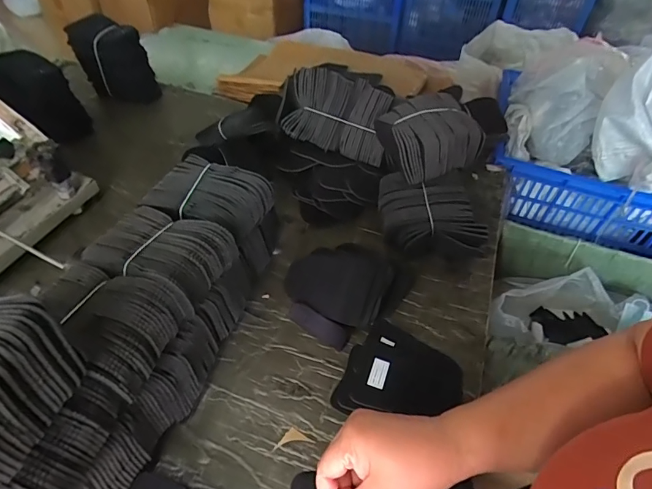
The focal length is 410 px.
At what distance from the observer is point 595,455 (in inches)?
9.44

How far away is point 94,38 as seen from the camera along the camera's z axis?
87.8 centimetres

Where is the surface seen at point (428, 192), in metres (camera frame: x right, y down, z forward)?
(0.171, -0.087, 0.692)

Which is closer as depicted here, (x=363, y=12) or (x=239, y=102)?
(x=239, y=102)

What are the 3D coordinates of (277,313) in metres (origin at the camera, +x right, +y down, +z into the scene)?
(-0.075, 0.107, 0.641)

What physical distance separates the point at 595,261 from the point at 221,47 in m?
1.28

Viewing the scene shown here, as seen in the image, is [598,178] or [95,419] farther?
[598,178]

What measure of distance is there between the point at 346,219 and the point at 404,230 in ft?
0.43

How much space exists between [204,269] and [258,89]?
0.67 m

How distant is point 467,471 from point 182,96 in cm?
100.3

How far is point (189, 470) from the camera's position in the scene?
19.26 inches

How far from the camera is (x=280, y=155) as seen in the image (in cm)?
83.4

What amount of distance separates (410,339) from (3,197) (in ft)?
2.14

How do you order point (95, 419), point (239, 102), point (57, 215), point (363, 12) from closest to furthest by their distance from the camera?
point (95, 419), point (57, 215), point (239, 102), point (363, 12)

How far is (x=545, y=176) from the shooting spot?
90.0 cm

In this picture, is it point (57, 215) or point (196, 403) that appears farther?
point (57, 215)

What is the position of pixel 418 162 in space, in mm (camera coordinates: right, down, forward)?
(150, -134, 674)

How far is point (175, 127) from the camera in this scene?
963 millimetres

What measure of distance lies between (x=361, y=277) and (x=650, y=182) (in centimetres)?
62.3

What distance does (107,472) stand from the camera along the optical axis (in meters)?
0.42

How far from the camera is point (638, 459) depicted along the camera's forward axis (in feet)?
0.69

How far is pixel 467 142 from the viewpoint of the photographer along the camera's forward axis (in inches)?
27.51

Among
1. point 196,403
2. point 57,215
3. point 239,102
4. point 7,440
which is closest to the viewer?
point 7,440
